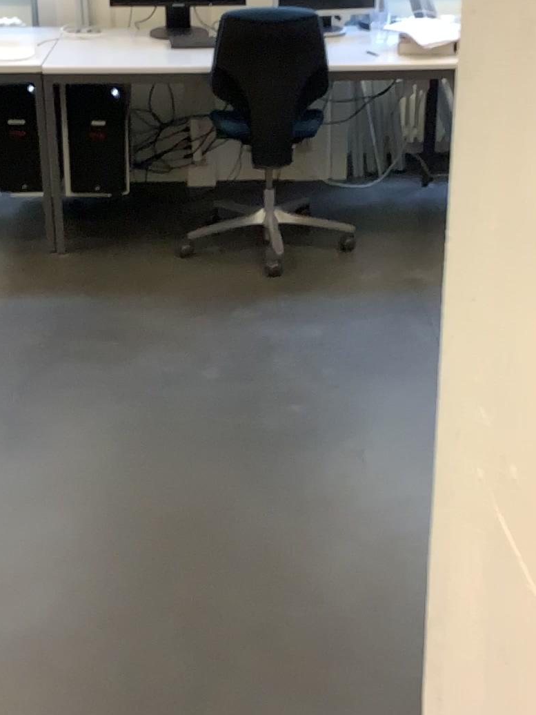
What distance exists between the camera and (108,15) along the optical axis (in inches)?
181

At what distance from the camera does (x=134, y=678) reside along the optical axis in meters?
2.22

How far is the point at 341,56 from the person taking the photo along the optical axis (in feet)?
13.6

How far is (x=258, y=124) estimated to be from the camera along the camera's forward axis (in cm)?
394

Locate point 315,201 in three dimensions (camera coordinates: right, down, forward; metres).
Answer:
(0.20, -0.66, 4.68)

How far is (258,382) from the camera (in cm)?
330

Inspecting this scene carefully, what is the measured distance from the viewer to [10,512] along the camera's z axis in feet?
8.86

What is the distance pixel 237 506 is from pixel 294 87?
1.83 meters

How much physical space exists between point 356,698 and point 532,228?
130cm

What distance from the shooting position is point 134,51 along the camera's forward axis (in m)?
4.18

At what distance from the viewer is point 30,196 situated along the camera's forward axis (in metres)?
4.49

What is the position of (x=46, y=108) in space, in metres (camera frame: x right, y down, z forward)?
(-0.86, -0.97, 4.27)

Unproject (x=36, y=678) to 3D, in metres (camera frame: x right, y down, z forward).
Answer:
(-0.45, 0.61, 2.22)

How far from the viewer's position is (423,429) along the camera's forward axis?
3053mm
